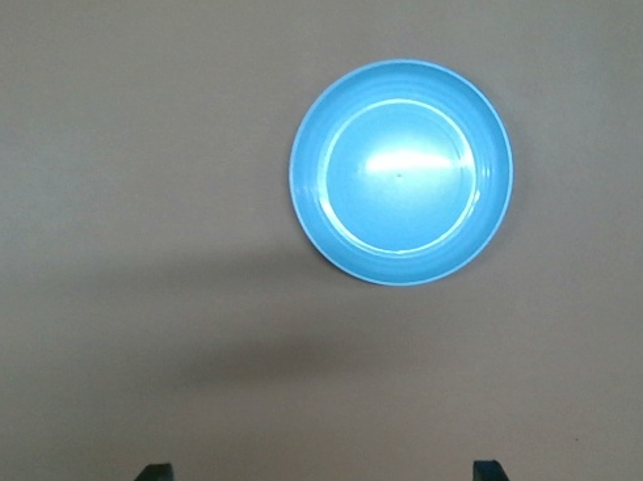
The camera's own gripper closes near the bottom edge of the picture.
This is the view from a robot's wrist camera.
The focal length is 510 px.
<question>The gripper must shift which way to line up with the blue plate at 402,172, left or right? Tell me briefly.</question>
<answer>Looks like right.</answer>
<question>What is the projected distance from the fingertips to the blue plate at 402,172 along the approach direction? Tell me briefly.</question>
<answer>Estimated 318 mm.</answer>
<question>Is moving up or moving down in the wrist cam view what aims the gripper at the blue plate at 402,172? Tell me briefly.</question>
<answer>Up.</answer>
